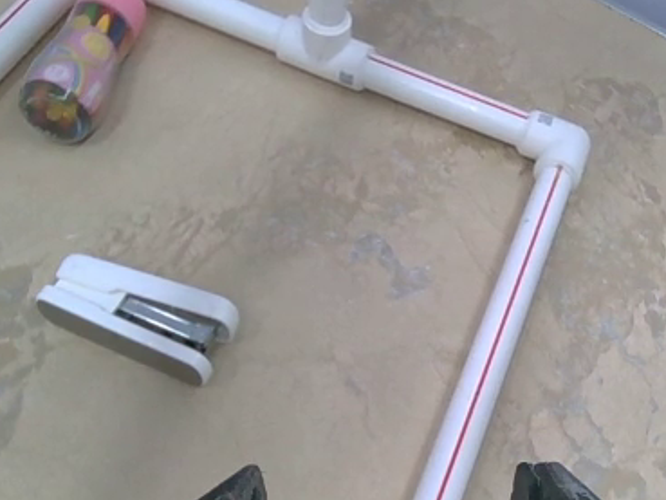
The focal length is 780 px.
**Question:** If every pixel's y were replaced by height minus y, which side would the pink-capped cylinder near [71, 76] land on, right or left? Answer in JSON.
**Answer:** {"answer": "left"}

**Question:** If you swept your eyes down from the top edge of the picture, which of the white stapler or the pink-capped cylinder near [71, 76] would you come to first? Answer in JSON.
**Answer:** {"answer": "the pink-capped cylinder"}

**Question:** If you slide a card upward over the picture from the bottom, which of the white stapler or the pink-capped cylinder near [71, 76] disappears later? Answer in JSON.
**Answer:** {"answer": "the pink-capped cylinder"}

